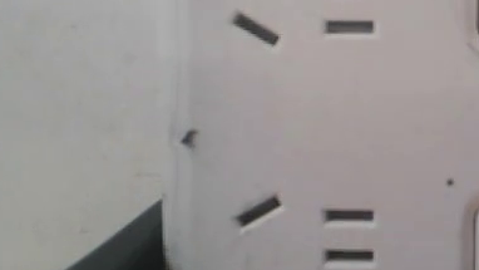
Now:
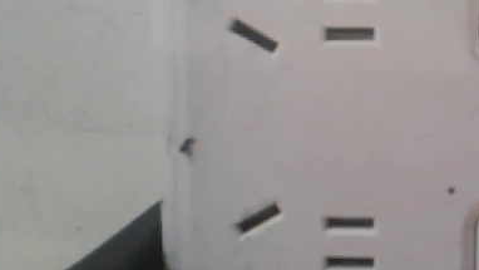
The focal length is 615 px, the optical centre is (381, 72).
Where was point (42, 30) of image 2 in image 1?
[107, 77]
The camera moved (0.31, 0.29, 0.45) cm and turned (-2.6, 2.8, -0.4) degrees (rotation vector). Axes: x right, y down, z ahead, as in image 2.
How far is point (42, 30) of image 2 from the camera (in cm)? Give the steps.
Same point in image 1: (107, 77)
Lens distortion: small
Corrected for the turn = (107, 77) rotated by (2.6, -2.8, 0.4) degrees = (70, 47)
Disparity in x = 70 - 42 = 28 px
Pixels from centre = 70 - 381 = -311 px
Depth = (focal length * move right - pixels from centre * move ahead) / disparity = (615 * 0.31 - (-311) * 0.45) / 28 = (190.65 - (-139.95)) / 28 = 330.6 / 28 = 11.8 cm
